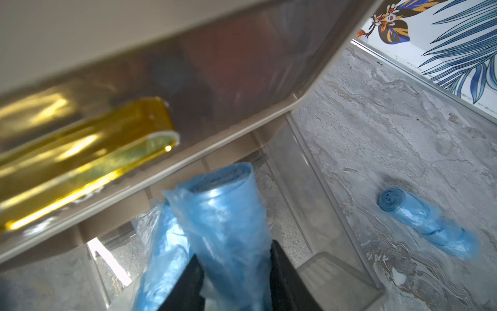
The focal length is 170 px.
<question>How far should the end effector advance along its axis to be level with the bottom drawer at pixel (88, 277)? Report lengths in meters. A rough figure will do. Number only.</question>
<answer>0.06</answer>
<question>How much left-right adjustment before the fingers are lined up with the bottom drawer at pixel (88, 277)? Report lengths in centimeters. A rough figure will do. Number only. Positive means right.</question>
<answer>-18</answer>
